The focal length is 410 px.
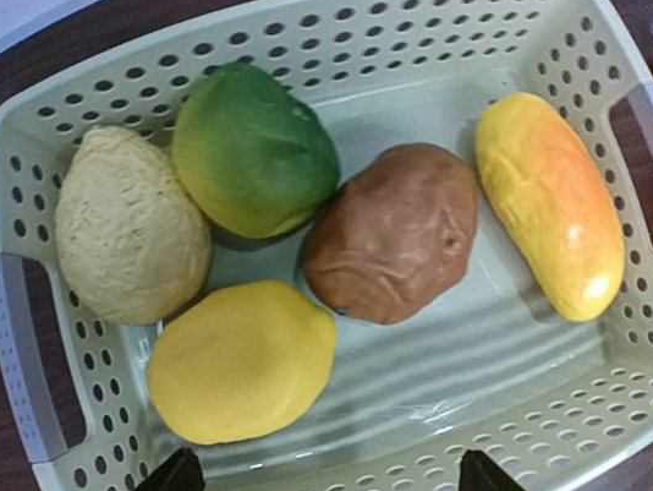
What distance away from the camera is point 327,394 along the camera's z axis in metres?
0.194

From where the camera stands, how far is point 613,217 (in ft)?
0.540

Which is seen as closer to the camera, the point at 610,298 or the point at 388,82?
the point at 610,298

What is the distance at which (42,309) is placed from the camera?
0.200 meters

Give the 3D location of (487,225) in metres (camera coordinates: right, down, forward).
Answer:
(0.086, -0.011, 0.210)

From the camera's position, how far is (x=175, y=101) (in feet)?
0.577

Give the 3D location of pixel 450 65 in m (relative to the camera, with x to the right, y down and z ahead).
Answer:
(0.070, -0.102, 0.211)

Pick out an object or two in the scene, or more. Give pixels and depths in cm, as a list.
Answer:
- pale green basket (34,359): 12.4 cm

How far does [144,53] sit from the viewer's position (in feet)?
0.458

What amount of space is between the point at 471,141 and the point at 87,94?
0.195m

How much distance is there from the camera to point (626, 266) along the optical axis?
17.9cm

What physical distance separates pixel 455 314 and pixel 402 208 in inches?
3.06

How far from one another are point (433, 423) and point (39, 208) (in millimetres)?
217

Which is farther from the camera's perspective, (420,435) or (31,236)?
(420,435)

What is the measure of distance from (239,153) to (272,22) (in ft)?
0.187

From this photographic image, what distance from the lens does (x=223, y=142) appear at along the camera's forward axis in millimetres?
142

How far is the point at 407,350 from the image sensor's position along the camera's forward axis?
19.9 cm

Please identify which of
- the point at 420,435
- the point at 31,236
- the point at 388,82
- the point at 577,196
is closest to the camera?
the point at 31,236
